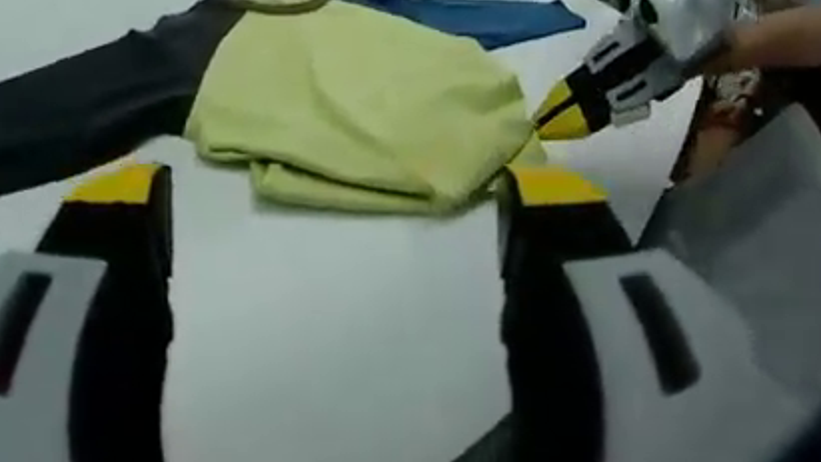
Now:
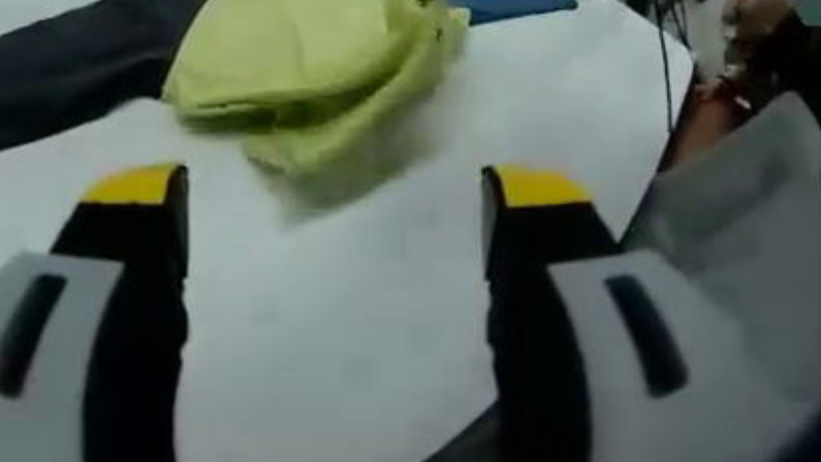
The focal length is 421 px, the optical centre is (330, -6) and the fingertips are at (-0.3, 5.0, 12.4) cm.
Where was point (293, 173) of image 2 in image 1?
[314, 202]
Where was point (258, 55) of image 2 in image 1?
[276, 89]
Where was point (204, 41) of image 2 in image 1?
[224, 76]
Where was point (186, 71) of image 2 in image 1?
[208, 107]
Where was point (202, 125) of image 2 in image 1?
[223, 159]
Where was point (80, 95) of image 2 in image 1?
[104, 132]
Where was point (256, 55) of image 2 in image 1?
[274, 89]
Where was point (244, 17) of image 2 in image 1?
[261, 52]
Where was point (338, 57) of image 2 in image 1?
[354, 88]
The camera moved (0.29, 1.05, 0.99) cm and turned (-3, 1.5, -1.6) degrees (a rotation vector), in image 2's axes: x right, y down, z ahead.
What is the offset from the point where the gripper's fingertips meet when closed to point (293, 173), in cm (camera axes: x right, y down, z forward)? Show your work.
Match in image 1: (314, 202)
Lens distortion: too large to triangulate
Depth ≈ 24.4 cm
Right of the camera ≈ -2.3 cm
Down from the camera ≈ 11.1 cm
Offset = (right, down, depth) − fingertips = (-2.3, 11.1, 24.4) − (-0.3, 5.0, 12.4) = (-2.0, 6.1, 12.0) cm
Between the fingers? no
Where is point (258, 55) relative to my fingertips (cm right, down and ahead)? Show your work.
Match in image 1: (276, 89)
Lens distortion: too large to triangulate
Depth ≈ 33.5 cm
Right of the camera = (x − centre x) × depth ÷ focal length = (258 − 330) × 33.5 ÷ 421 = -5.7 cm
Down from the camera = (y − centre y) × depth ÷ focal length = (55 − (-6)) × 33.5 ÷ 421 = 4.9 cm
Offset = (right, down, depth) − fingertips = (-5.7, 4.9, 33.5) − (-0.3, 5.0, 12.4) = (-5.4, -0.1, 21.1) cm
Between the fingers? no
